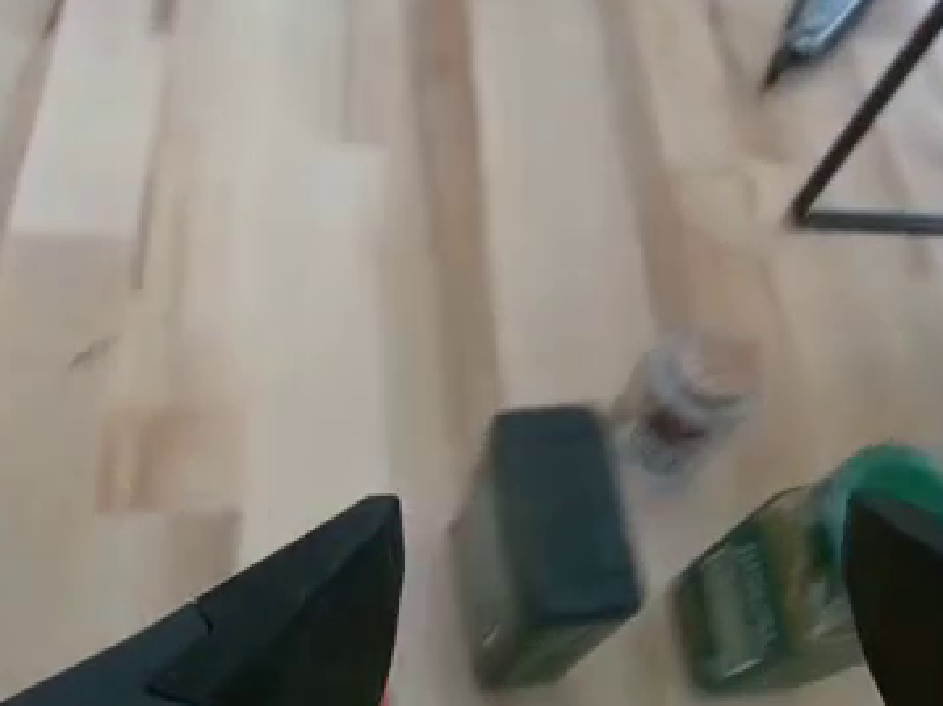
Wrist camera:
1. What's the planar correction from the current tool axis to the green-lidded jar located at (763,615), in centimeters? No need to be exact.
5 cm to the right, then 8 cm down.
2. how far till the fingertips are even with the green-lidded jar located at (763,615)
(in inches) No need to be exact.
4 in.
